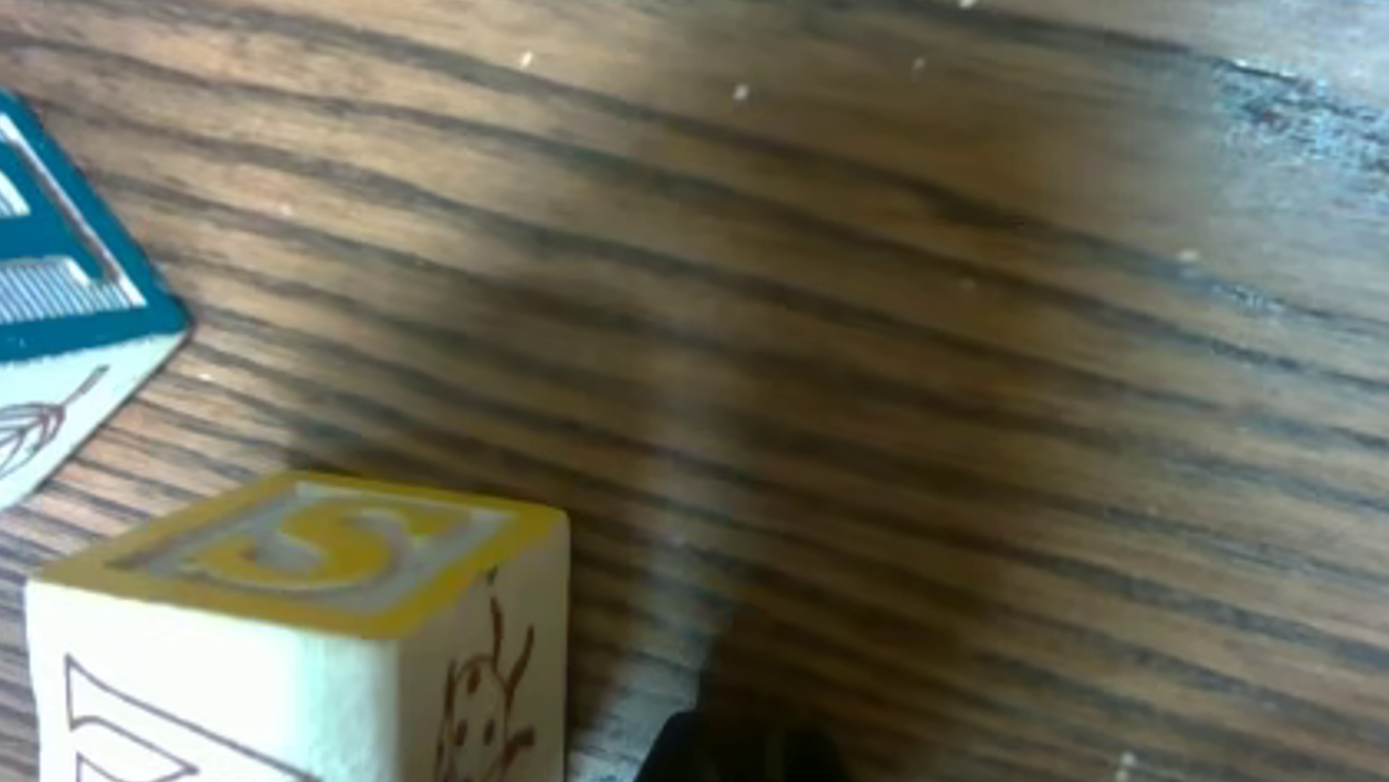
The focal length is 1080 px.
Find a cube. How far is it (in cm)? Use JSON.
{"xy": [296, 651], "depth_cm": 7.0}
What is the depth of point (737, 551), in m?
0.10
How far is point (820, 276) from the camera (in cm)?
9.0
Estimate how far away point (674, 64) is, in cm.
8.9
